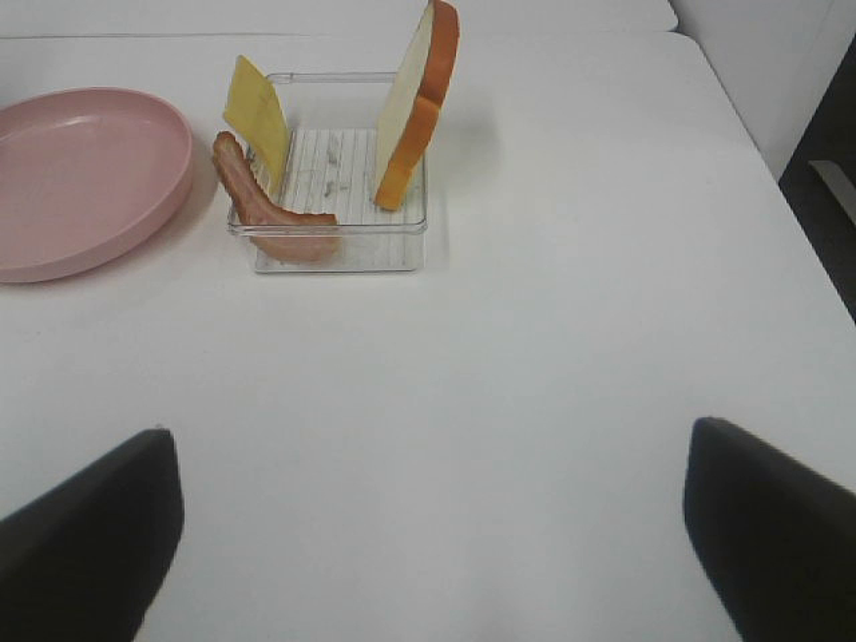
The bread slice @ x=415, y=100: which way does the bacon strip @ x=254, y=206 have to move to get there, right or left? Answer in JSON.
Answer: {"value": "right"}
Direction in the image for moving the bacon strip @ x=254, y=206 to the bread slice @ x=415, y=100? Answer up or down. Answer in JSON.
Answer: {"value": "up"}
